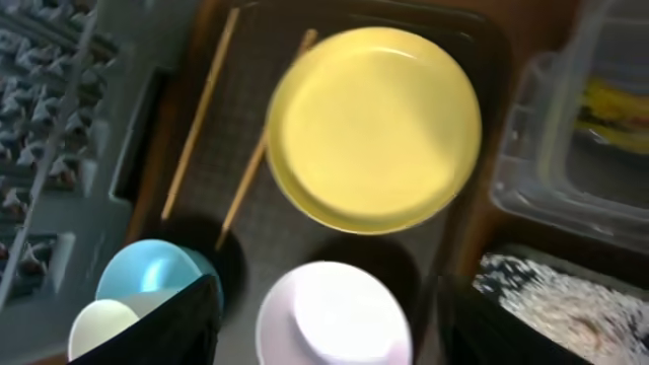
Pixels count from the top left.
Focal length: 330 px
**Question:** How distant is the yellow plate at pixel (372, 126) from the gripper fingertips (mm)?
**Answer:** 232mm

